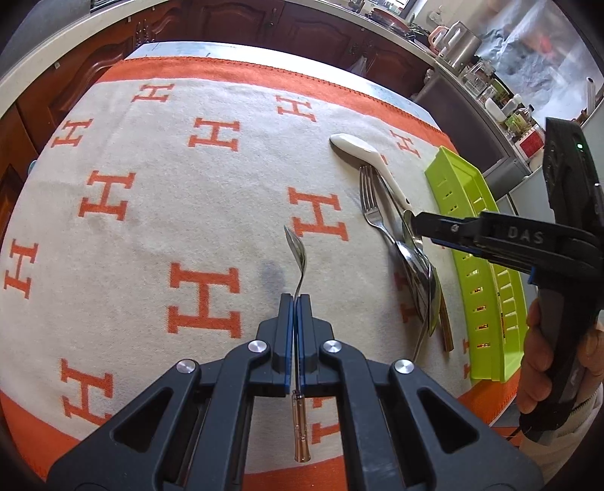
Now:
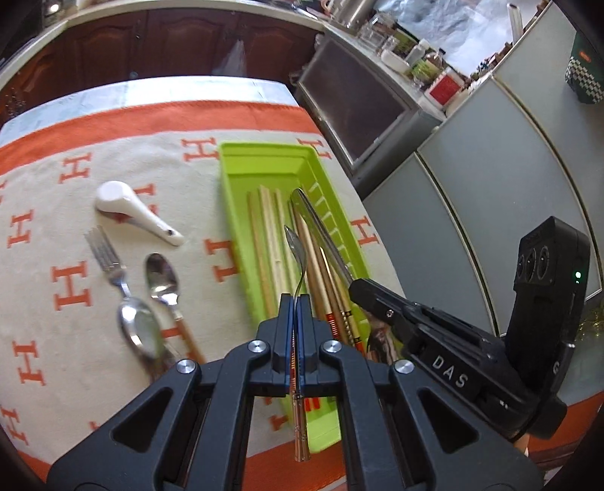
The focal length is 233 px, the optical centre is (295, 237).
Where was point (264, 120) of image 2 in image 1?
[432, 138]
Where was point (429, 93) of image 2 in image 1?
[519, 144]
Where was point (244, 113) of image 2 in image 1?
[418, 127]
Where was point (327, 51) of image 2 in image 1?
[436, 86]
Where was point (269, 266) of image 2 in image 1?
hidden
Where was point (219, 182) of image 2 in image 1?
[425, 175]
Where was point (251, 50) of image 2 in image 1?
[370, 69]
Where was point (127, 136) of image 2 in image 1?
[341, 105]
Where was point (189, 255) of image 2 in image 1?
hidden
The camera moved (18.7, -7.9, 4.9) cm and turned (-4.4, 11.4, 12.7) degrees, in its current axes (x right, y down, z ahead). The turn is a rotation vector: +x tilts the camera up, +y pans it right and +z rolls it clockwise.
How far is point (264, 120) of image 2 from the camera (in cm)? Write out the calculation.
In image 1: (432, 138)
Lens distortion: too large to triangulate
Depth ≈ 33.7 cm
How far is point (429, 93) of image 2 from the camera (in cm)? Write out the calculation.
In image 1: (519, 144)
Lens distortion: too large to triangulate
Depth ≈ 58.5 cm
